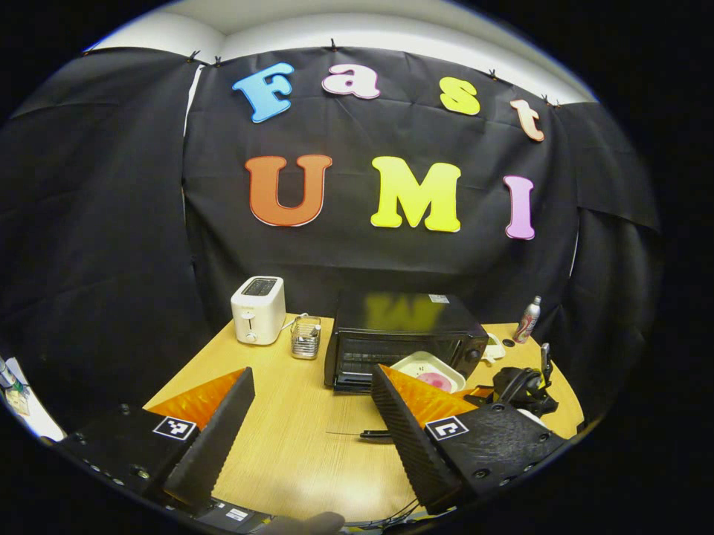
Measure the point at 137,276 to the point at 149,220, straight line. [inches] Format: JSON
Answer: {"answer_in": 8.0}
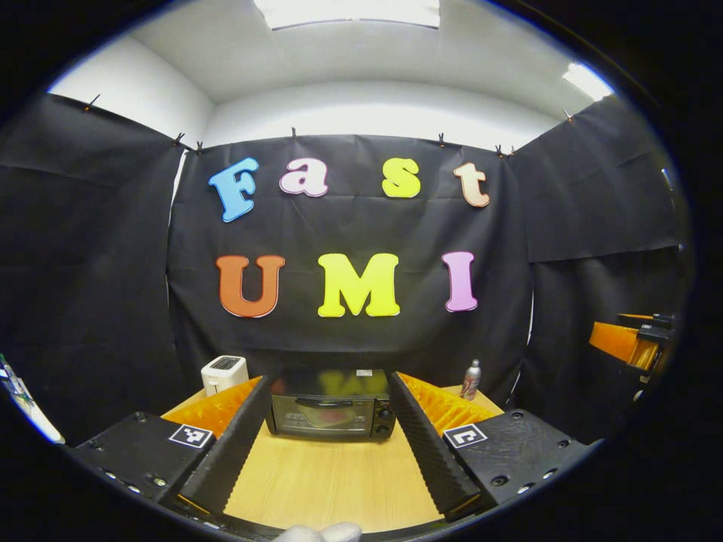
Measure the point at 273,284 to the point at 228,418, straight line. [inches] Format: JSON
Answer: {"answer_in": 33.5}
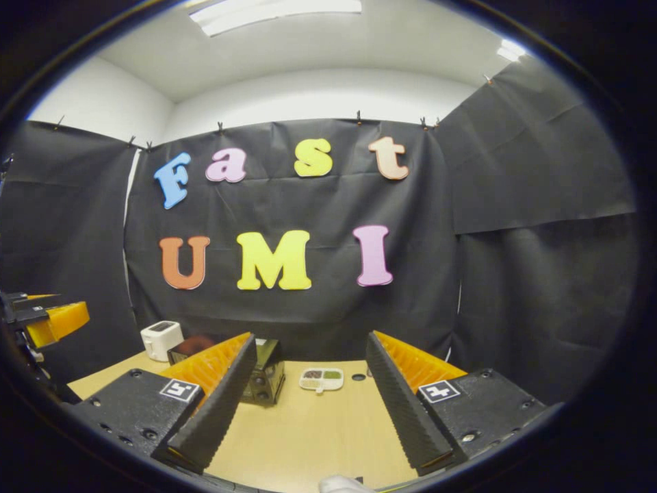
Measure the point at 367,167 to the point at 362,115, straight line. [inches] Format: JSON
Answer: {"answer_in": 18.9}
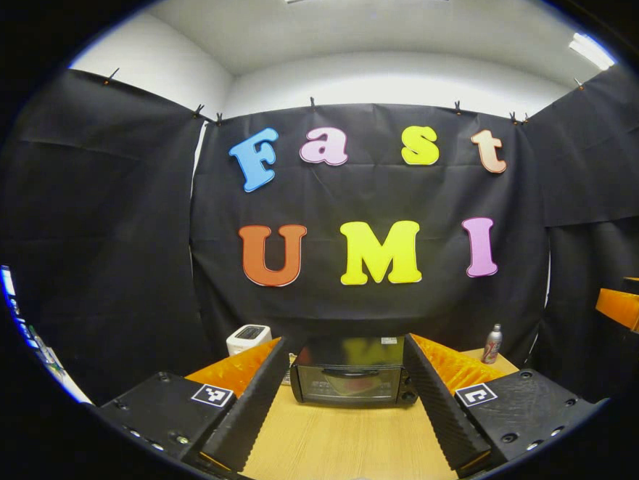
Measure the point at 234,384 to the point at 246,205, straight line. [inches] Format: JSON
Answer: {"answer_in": 36.9}
